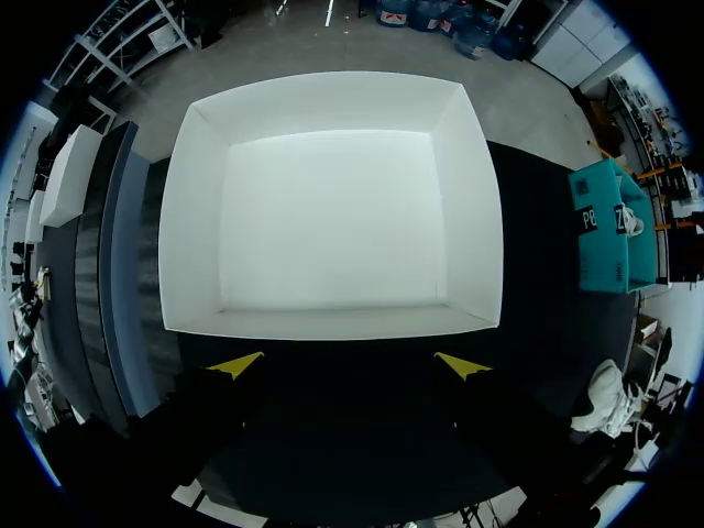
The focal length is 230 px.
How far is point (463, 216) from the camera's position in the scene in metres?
0.282

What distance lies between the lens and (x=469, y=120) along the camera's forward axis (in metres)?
0.218

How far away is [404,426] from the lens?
347 millimetres

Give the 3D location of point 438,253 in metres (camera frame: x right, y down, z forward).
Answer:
(0.139, -0.025, 0.347)

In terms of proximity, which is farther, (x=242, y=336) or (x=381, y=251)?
(x=381, y=251)

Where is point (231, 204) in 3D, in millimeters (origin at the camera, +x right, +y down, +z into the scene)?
(-200, -111, 346)

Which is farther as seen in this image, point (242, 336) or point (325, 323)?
point (325, 323)

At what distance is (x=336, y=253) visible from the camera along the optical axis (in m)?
0.347

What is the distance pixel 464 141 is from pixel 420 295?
23.6cm

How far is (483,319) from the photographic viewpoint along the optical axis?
9.13 inches

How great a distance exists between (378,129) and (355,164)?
0.082 meters

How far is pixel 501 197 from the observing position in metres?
0.350

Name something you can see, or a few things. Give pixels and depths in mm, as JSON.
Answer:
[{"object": "white box", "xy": [193, 220], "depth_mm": 267}]

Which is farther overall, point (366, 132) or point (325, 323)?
point (366, 132)

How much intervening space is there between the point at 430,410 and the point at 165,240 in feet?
1.593

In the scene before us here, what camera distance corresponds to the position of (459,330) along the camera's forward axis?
209mm

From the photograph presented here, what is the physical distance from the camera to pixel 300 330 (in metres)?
0.241

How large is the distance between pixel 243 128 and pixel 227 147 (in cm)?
6.1
